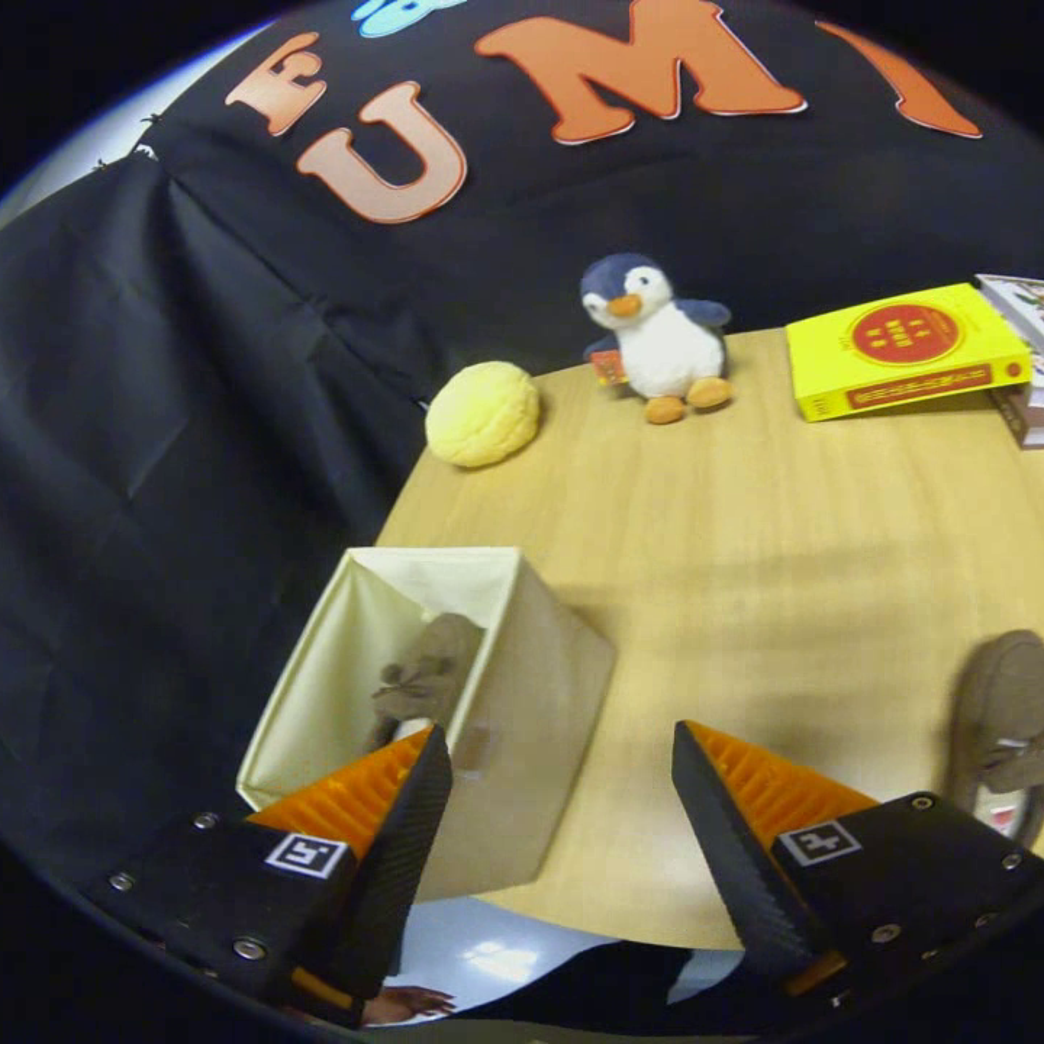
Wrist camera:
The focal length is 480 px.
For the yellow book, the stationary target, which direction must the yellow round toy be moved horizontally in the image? right
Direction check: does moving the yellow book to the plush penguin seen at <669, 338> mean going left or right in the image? left
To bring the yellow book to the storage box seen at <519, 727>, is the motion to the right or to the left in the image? left
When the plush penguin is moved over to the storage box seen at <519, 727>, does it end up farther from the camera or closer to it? closer
